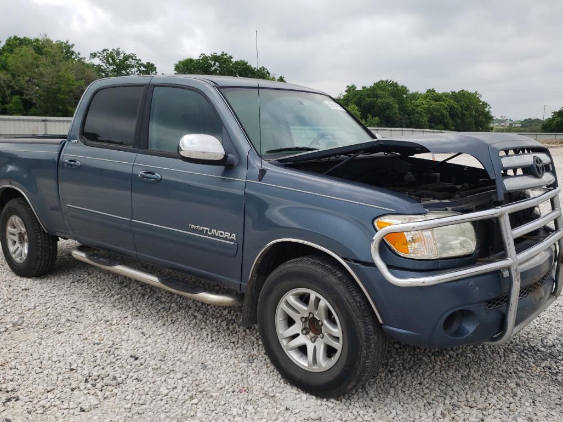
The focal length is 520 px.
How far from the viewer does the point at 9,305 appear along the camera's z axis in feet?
14.9

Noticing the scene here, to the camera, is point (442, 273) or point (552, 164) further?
point (552, 164)

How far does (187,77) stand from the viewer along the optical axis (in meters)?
4.00

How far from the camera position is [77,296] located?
189 inches

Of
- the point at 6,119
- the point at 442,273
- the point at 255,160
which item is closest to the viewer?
the point at 442,273

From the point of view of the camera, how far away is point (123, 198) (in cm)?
411

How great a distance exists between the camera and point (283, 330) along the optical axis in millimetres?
3229

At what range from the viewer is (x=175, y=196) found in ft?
12.2

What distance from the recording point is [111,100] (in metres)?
4.49

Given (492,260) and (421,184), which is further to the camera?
(421,184)

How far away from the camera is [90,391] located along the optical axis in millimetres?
3200

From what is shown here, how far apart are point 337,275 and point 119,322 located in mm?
2179

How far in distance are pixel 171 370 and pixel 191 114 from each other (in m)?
1.83

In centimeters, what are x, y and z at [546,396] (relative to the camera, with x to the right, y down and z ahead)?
(162, 114, 319)

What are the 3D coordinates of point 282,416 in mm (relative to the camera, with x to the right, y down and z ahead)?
(3, 1185, 2974)

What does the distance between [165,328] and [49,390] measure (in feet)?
3.53

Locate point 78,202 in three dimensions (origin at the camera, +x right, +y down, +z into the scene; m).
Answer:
(-1.78, -0.07, 4.52)

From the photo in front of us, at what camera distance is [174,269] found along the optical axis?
3.92 metres

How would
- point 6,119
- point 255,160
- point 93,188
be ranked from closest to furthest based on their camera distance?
point 255,160, point 93,188, point 6,119

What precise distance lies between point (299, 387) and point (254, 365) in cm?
47

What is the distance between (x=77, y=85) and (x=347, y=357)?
56.1 meters

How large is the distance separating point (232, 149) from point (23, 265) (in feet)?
9.91

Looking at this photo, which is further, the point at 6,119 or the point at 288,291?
the point at 6,119
